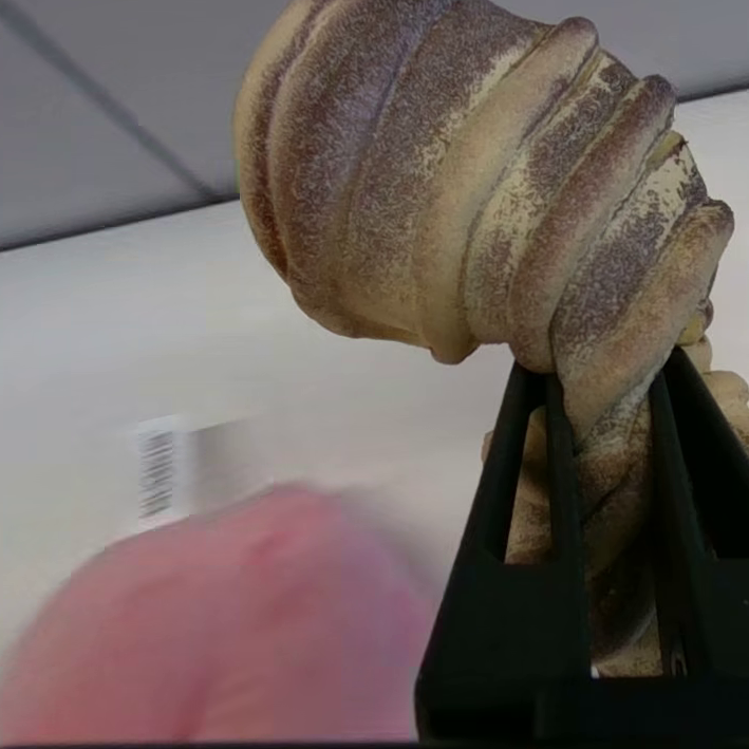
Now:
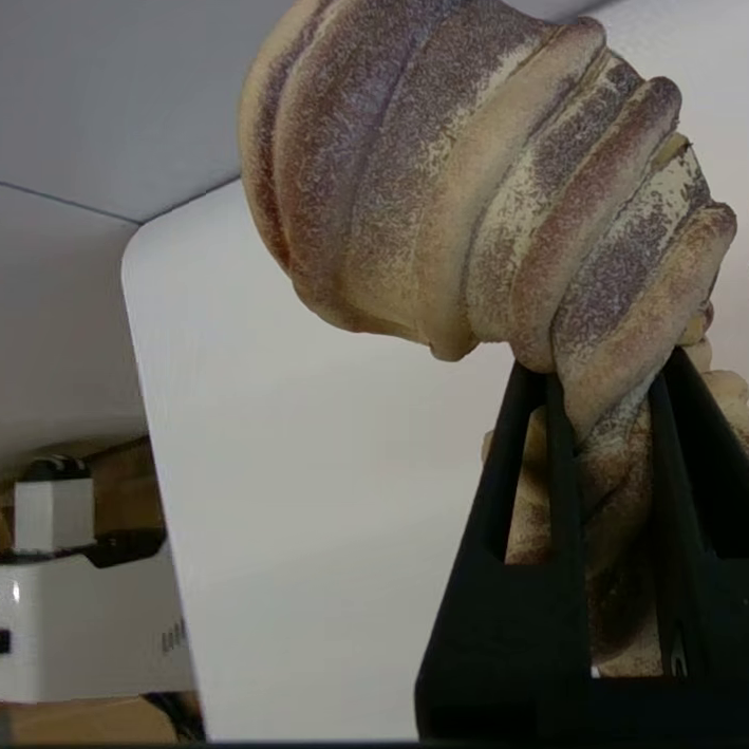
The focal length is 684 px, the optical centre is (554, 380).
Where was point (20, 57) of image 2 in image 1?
out of view
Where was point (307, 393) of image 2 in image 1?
out of view
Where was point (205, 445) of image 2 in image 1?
out of view
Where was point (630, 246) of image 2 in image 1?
moved
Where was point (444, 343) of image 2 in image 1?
on the gripper
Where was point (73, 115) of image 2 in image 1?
out of view
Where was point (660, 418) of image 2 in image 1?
on the gripper
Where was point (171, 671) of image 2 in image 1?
out of view
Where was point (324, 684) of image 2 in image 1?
out of view
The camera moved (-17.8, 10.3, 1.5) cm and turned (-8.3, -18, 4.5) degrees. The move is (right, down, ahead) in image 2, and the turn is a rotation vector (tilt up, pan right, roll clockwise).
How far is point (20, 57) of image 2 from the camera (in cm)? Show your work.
Match in image 1: out of view, so can't triangulate
Depth by eye ≈ 25.8 cm
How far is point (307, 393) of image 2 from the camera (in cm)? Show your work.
Match in image 1: out of view, so can't triangulate
Depth by eye ≈ 35.9 cm
